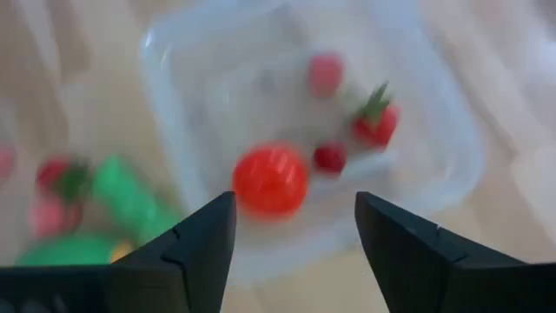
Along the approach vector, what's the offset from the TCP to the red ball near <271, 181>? 7.9 centimeters ahead.
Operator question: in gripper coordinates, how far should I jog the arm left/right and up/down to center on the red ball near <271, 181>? Move 1.5 centimeters to the left and 2.7 centimeters down.
